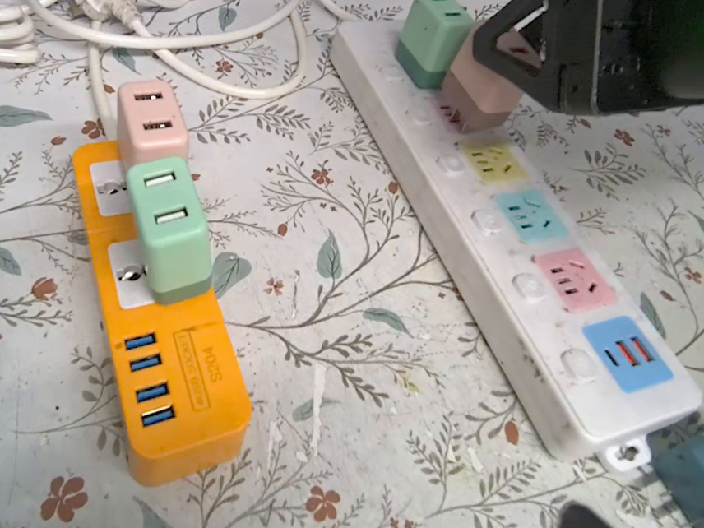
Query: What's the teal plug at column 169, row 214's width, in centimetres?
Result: 2.6 cm
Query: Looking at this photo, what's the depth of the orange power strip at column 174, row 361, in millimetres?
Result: 228 mm
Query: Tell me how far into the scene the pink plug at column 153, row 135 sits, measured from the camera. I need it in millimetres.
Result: 241 mm
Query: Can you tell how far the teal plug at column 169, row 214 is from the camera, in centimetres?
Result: 21.6 cm
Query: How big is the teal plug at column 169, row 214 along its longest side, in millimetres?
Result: 55 mm
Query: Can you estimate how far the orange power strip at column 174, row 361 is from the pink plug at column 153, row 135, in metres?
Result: 0.090 m
